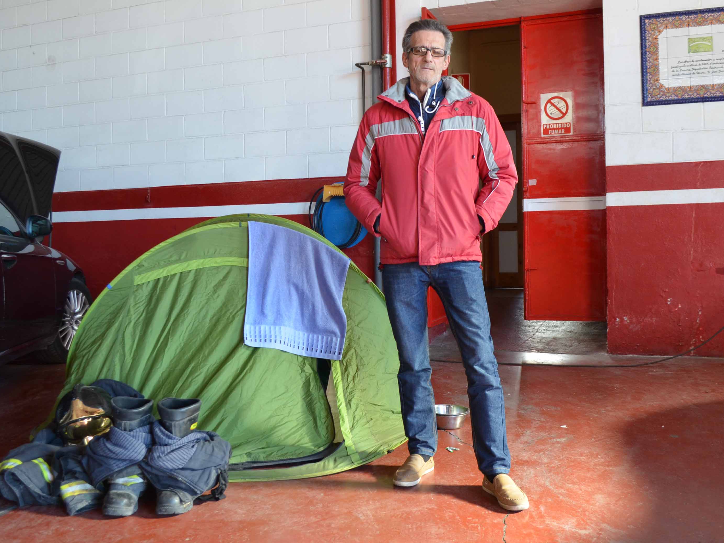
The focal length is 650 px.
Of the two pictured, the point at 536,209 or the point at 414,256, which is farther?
the point at 536,209

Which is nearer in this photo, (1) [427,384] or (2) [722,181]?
(1) [427,384]

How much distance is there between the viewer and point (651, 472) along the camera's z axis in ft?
7.58

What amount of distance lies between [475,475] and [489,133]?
122 cm

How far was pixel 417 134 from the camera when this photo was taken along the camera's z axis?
2.19 metres

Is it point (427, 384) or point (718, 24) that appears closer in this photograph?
point (427, 384)

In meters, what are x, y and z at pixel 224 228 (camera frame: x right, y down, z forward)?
(-0.60, -0.19, 2.87)

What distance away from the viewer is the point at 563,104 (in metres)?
4.90

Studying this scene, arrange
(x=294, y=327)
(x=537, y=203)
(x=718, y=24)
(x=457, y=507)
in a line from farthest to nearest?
1. (x=537, y=203)
2. (x=718, y=24)
3. (x=294, y=327)
4. (x=457, y=507)

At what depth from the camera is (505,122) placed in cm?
880

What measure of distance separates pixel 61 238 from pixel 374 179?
4.15 m

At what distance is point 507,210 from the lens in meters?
9.36

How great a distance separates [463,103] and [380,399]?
1.26m

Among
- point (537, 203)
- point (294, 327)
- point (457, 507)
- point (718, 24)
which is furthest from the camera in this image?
point (537, 203)

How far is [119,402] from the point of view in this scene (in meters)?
2.27

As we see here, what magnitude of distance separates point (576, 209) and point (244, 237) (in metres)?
3.00

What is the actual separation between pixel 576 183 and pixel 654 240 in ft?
3.03

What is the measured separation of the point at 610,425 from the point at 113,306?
7.44 ft

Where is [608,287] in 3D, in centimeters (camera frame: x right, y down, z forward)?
(163, 11, 425)

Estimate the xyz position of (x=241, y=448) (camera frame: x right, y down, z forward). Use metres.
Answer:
(-0.46, 0.68, 2.50)

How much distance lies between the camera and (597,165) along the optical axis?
4866 millimetres

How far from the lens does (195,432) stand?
7.34 feet

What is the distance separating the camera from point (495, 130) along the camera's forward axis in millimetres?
2182
